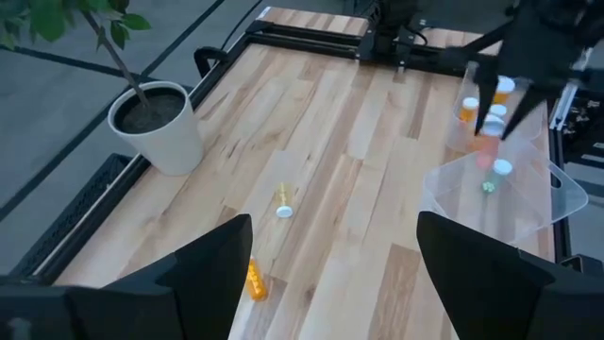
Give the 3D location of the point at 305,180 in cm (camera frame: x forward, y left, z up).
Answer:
(57.3, -0.1, -1.4)

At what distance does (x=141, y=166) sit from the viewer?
1.987 feet

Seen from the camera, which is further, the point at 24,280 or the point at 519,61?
the point at 24,280

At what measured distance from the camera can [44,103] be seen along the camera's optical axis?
2146 millimetres

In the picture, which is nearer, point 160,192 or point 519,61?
point 519,61

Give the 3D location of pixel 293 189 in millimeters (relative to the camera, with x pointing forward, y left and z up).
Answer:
(564, 22, -30)

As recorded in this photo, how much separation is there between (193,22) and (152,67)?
0.639 meters

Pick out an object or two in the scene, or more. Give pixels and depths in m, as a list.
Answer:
- small white-capped bottle (495,170): 0.498 m

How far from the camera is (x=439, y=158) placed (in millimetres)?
577

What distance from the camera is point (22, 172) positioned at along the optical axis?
1.781 metres

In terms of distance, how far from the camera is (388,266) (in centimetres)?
46.9

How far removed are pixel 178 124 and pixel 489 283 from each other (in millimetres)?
512

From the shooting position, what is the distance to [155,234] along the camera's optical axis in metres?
0.530

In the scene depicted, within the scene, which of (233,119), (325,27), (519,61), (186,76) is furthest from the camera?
(186,76)

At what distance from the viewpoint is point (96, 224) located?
1.782 feet

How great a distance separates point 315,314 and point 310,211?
167mm

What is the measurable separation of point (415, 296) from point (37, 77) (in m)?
3.067

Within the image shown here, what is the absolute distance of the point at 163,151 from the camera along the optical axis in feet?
1.724
